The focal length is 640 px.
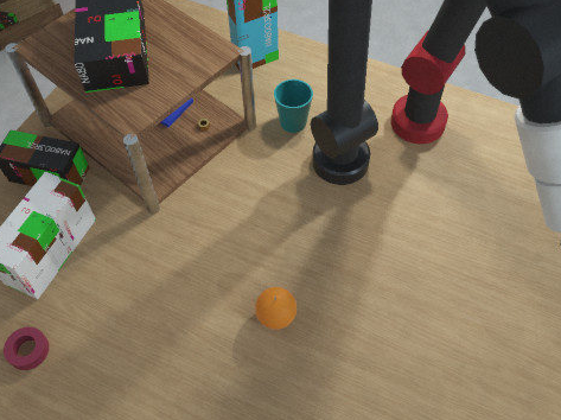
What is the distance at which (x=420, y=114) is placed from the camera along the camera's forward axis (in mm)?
1101

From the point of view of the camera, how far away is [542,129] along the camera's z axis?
57.3 centimetres

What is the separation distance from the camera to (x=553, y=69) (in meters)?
0.52

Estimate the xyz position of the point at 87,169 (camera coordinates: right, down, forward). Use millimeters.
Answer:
(-338, -72, 1115)

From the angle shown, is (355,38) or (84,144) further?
(84,144)

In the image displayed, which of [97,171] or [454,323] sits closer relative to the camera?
[454,323]

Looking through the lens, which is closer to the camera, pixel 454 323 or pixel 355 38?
pixel 355 38

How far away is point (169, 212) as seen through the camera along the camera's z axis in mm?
1071

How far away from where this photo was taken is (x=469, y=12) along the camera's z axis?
0.89 meters

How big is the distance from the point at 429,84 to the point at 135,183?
51.8cm

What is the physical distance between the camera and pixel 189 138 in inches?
44.98

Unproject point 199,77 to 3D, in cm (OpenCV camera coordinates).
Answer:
(-12.5, -20.5, 98.4)

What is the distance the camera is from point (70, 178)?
1.06m

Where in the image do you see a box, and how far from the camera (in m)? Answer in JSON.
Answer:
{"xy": [110, 36], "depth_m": 0.947}

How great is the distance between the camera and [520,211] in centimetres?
106.0

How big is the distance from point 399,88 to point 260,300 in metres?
0.53

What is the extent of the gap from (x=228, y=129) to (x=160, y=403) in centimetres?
49.3

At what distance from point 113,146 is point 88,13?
0.25 metres
